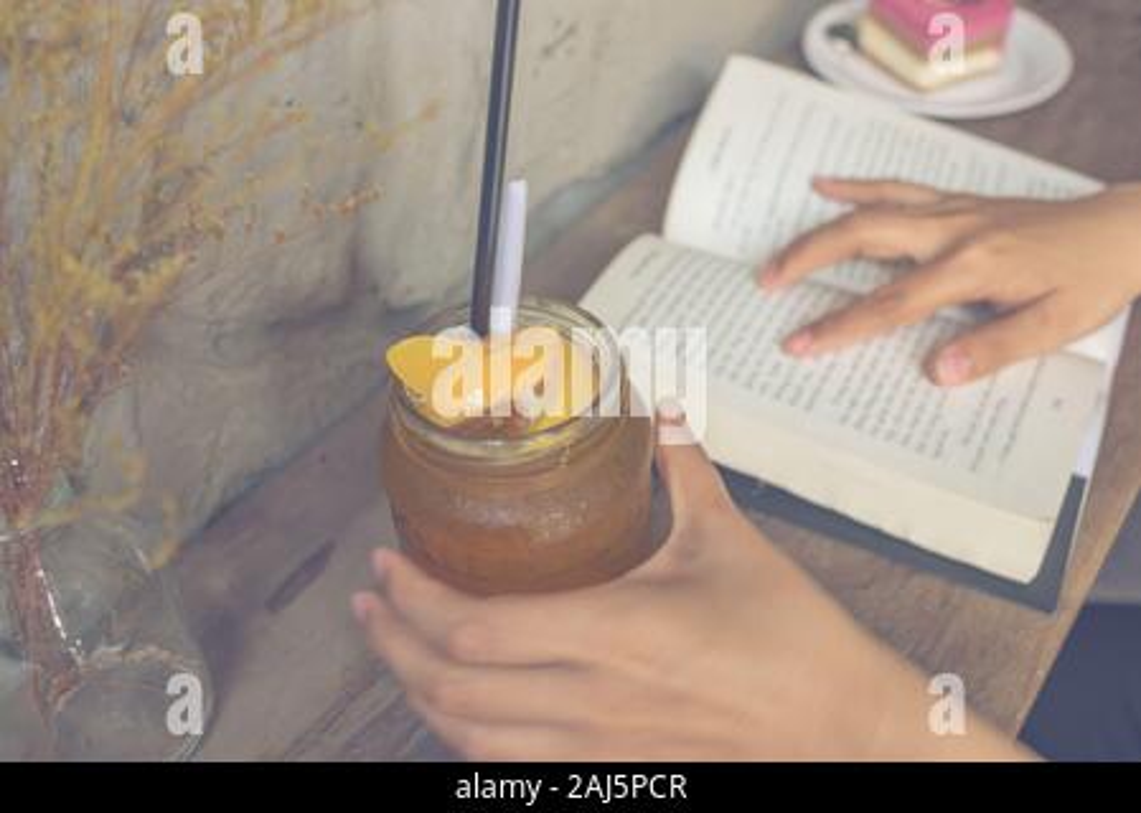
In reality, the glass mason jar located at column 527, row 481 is 8.6 centimetres wide.
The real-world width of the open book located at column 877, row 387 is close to 21.1 centimetres.
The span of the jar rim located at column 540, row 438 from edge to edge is 7.0 centimetres.
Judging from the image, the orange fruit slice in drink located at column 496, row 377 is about 6.3 centimetres long.
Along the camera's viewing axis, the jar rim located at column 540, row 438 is 62.3 centimetres out.
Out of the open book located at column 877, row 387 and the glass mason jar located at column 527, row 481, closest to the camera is the glass mason jar.
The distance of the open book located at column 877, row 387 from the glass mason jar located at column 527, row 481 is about 20.1 centimetres.
